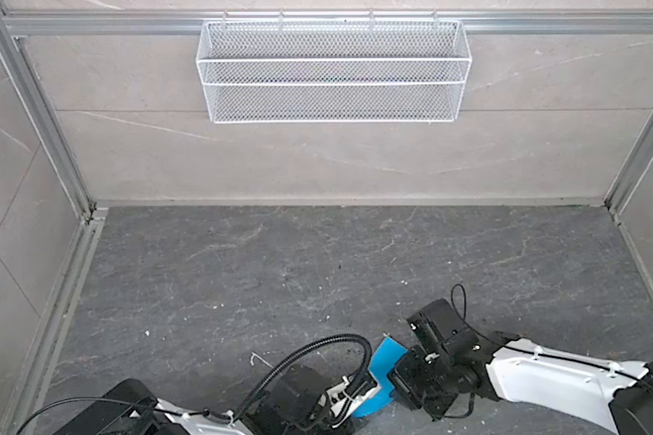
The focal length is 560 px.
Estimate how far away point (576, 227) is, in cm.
120.4
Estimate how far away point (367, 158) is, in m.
1.185
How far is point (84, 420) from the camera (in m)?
0.495
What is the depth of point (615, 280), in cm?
111.4
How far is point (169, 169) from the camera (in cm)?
120.5
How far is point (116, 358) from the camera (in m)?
0.994
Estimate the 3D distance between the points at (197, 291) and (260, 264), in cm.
13.5
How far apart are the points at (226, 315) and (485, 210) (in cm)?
60.6
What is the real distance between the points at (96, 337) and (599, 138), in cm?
106.6
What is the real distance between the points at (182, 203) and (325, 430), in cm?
66.6
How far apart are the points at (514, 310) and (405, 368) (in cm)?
33.5
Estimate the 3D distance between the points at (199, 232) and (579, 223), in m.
0.819
